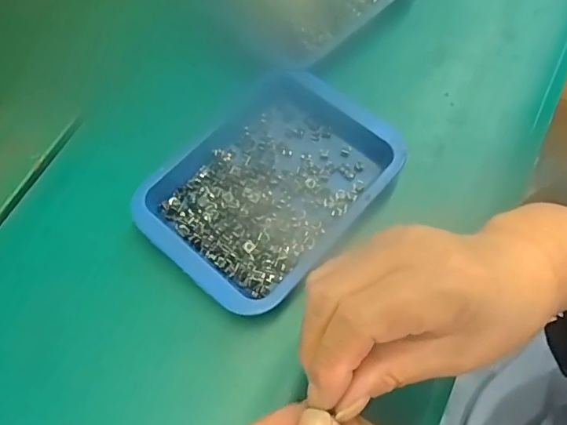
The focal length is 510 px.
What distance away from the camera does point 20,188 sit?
1.156ft

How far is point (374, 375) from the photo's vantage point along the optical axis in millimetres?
201

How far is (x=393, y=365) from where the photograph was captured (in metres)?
0.20

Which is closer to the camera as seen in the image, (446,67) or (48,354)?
(48,354)

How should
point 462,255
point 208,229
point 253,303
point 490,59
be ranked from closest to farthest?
point 462,255, point 253,303, point 208,229, point 490,59

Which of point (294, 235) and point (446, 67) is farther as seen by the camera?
point (446, 67)

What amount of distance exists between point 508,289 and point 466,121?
0.19 metres

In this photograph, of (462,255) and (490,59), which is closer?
(462,255)

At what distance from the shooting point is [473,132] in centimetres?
35.9

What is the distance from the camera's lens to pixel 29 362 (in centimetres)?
32.7

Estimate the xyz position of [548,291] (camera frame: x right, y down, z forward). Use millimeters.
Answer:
(116, 34, 223)

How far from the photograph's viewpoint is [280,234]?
0.33m

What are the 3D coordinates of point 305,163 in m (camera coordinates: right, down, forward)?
(0.015, -0.033, 0.346)

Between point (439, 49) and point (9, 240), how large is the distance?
0.34 meters

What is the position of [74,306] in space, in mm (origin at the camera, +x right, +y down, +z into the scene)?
(-143, 64, 348)

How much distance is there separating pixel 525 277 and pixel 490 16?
0.27 metres

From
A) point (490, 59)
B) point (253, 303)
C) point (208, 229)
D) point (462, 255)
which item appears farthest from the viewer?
point (490, 59)

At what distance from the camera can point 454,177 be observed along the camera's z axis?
13.70 inches

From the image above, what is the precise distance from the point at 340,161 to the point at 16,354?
0.24m

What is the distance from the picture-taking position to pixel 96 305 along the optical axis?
0.35 m

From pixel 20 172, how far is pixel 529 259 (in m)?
0.32

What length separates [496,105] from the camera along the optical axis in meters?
0.36

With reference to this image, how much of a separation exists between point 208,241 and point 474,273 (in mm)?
175
